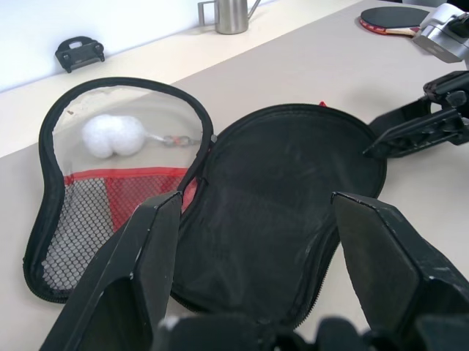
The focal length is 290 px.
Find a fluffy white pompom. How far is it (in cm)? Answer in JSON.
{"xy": [108, 134], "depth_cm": 30.8}
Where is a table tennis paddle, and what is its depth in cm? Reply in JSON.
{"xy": [378, 25], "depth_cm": 54.2}
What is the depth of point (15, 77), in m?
0.479
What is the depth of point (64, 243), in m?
0.237
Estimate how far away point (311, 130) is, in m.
0.325
